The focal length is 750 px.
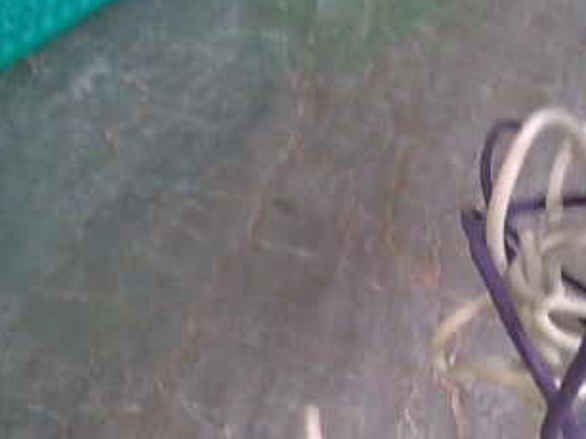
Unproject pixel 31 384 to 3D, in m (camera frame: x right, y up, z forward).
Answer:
(-0.084, -0.053, 0.236)

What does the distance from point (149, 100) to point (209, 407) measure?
0.142m

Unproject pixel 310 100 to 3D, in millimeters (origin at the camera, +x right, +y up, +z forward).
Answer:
(8, 53, 343)

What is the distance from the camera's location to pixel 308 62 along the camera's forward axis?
358 millimetres

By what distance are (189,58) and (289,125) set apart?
0.056 metres

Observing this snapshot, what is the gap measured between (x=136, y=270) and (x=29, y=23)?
0.110 meters

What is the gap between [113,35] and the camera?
0.343 m

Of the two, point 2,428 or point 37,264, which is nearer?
point 2,428

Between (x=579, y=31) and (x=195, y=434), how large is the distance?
1.022 feet

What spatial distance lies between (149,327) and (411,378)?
0.308 ft

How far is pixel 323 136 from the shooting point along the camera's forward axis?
0.330 m

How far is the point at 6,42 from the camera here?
0.299 metres

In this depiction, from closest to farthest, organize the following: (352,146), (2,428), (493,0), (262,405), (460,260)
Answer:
(2,428)
(262,405)
(460,260)
(352,146)
(493,0)

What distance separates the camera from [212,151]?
312mm

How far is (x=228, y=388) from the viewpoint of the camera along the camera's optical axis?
0.248 m

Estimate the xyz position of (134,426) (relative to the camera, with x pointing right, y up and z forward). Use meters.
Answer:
(-0.050, -0.066, 0.234)

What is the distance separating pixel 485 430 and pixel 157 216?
0.470 ft

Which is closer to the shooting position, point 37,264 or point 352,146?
point 37,264

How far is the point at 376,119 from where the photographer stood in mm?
343

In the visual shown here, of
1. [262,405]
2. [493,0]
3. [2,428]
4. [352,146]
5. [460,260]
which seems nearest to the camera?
[2,428]

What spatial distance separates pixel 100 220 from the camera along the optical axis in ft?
0.921

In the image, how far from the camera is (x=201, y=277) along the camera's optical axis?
273 mm

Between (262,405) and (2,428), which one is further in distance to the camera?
(262,405)
